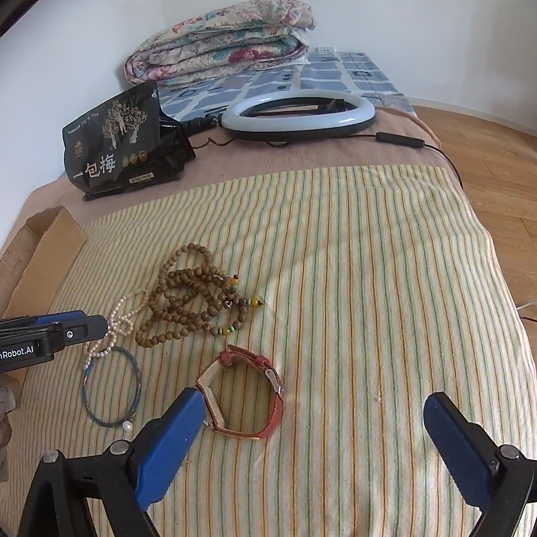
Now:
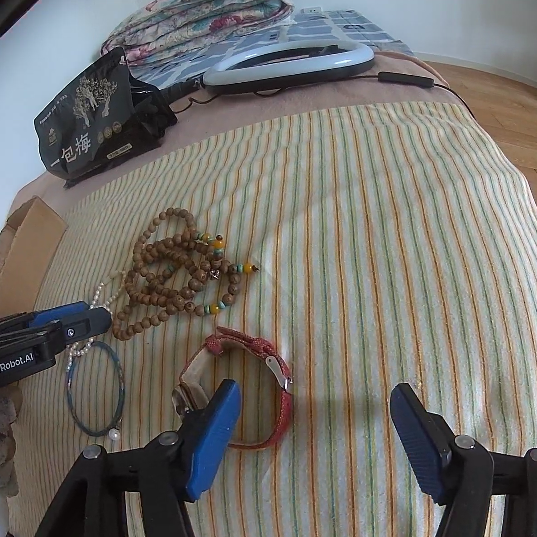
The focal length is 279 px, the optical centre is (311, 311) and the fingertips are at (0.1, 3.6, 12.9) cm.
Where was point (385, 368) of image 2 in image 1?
[353, 386]
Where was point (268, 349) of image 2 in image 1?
[267, 363]
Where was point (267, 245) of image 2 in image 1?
[270, 286]
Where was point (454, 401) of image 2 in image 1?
[407, 414]
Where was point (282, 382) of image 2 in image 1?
[276, 389]
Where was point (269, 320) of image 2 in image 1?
[268, 343]
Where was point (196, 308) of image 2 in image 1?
[211, 329]
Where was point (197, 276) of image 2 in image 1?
[214, 304]
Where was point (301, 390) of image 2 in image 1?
[289, 397]
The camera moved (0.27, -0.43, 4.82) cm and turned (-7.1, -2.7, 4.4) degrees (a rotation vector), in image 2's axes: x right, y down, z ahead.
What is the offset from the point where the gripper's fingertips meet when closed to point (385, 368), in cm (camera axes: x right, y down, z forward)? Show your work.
Same point in image 1: (353, 386)
Lens distortion: small
Without the rotation = (353, 386) rotated by (7.1, 2.7, -4.4) degrees = (370, 347)
Disparity in y = 347 - 368 = -21 px
Pixels from centre = 347 - 311 = 36 px
Depth = (focal length * move down - pixels from centre * move ahead) / disparity = (279 * (-0.43) - 36 * 4.82) / (-21) = (-119.97 - 173.52) / (-21) = -293.49 / (-21) = 14.0 cm
Right of the camera ≈ 3.8 cm
Down from the camera ≈ 3.0 cm
Offset = (right, down, depth) - fingertips = (3.8, 3.0, 14.0) - (0.1, 3.6, 12.9) = (3.7, -0.6, 1.1) cm
Between the fingers? maybe
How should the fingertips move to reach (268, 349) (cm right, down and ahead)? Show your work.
Same point in image 1: (267, 363)
Lens distortion: too large to triangulate
Estimated depth ≈ 12.8 cm
Right of the camera = (x - centre x) * depth / focal length = (268 - 311) * 12.8 / 279 = -2.0 cm
Down from the camera = (y - centre y) * depth / focal length = (349 - 311) * 12.8 / 279 = 1.7 cm
Offset = (right, down, depth) - fingertips = (-2.0, 1.7, 12.8) - (0.1, 3.6, 12.9) = (-2.1, -1.9, -0.1) cm
Between the fingers? no
